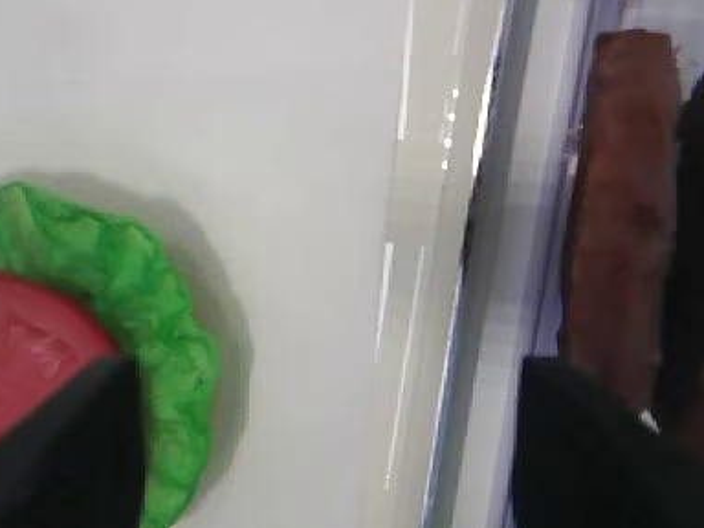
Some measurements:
**Question:** How far must the end effector move forward until its tips are level with the tray near [90, 11]? I need it in centimeters.
**Answer:** 16.9 cm or so.

**Question:** Lateral offset, tool tip to the tray near [90, 11]? I need it in centimeters.
**Answer:** Close to 7.0 cm to the left.

**Question:** Report the tray near [90, 11]'s offset above or below the gripper's aim line in the gripper frame. I need it in centimeters.
**Answer:** Should be 3.0 cm up.

